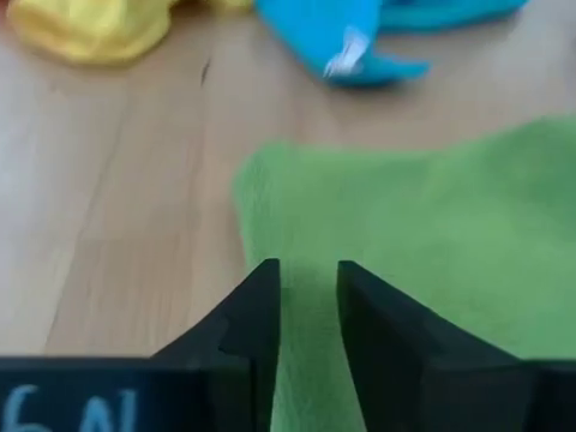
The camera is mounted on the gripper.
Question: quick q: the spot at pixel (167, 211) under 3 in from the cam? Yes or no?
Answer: no

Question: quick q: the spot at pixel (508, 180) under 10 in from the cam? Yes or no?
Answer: yes

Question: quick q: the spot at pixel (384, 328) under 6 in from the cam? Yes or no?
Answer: yes

